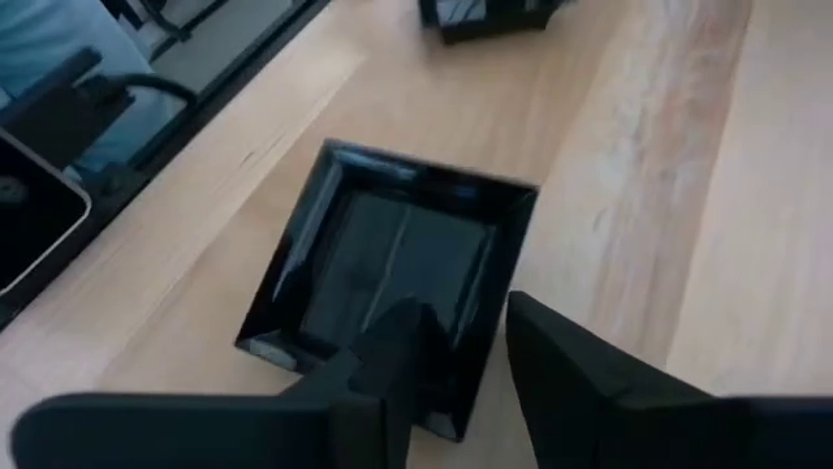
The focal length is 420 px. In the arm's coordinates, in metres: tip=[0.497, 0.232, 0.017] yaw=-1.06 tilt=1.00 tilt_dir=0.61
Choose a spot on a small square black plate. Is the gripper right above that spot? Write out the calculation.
Small square black plate: at (389, 282)
Where the gripper would land: (458, 308)
Gap right in the picture ≈ -0.018 m
Gap up in the picture ≈ 0.005 m
Picture right, in the arm's axes = (cos(yaw), sin(yaw)) = (cos(-1.06), sin(-1.06)) = (0.489, -0.872)
Picture up, in the arm's axes = (-sin(yaw), cos(yaw)) = (0.872, 0.489)
Move = gap right × picture right + gap up × picture up = -0.018 × (0.489, -0.872) + 0.005 × (0.872, 0.489) = (-0.004, 0.018) m
Goal = tip + move = (0.497, 0.232) + (-0.004, 0.018) = (0.493, 0.250) m
Length of the move = √((-0.004)² + 0.018²) = 0.018 m
Lined up (within 0.02 m)? 0.018 < 0.02, so yes
